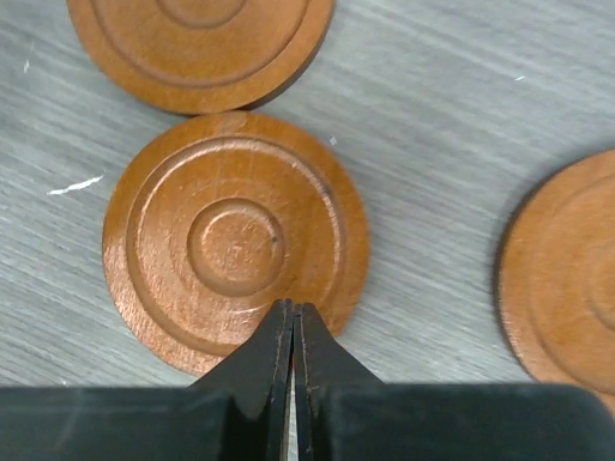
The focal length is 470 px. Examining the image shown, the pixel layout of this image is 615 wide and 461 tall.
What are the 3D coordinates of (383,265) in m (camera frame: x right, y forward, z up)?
(0.032, 0.198, -0.015)

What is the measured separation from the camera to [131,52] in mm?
193

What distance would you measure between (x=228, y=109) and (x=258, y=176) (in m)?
0.029

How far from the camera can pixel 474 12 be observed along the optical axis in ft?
0.648

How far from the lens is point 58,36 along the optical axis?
0.667ft

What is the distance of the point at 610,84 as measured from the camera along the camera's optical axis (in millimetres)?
195

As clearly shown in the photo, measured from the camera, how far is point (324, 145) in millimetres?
199

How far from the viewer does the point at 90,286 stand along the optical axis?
0.662ft

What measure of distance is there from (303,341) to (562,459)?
0.077 meters

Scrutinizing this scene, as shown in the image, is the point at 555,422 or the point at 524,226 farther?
the point at 524,226

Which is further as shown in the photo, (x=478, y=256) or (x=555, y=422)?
(x=478, y=256)

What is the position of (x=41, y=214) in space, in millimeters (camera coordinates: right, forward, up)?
(-116, 203, 7)

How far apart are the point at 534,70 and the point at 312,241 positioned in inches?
4.52

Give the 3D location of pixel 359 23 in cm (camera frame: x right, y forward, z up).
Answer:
(2.1, 19.9, 8.6)

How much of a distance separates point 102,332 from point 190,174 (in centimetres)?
8.0

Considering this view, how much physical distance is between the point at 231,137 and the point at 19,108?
0.318 feet

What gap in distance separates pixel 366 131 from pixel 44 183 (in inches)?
5.52

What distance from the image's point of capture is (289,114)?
0.200m

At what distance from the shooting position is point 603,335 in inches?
7.33

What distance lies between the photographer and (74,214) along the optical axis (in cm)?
20.2

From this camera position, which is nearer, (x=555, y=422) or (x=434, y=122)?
(x=555, y=422)
